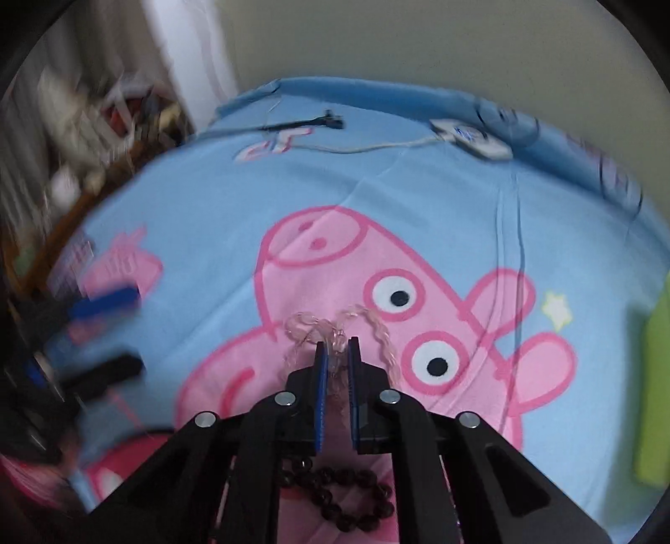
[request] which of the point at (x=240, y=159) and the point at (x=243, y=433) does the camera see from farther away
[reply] Checking the point at (x=240, y=159) against the point at (x=243, y=433), the farther from the camera turns out to be the point at (x=240, y=159).
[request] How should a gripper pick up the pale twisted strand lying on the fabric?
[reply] Pinch gently and lift slowly.
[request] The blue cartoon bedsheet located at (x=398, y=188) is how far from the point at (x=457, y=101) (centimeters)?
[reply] The blue cartoon bedsheet located at (x=398, y=188) lies at a distance from the point at (x=457, y=101) of about 17.3 centimeters.
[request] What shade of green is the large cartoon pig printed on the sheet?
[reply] The large cartoon pig is pink, not green.
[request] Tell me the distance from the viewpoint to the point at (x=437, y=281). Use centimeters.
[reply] The distance from the camera to the point at (x=437, y=281) comes out to 14.6 centimeters.
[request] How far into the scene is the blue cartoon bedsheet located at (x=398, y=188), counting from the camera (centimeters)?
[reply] The range from the camera to the blue cartoon bedsheet located at (x=398, y=188) is 19.6 centimeters.
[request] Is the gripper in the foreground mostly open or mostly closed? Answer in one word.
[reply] Closed
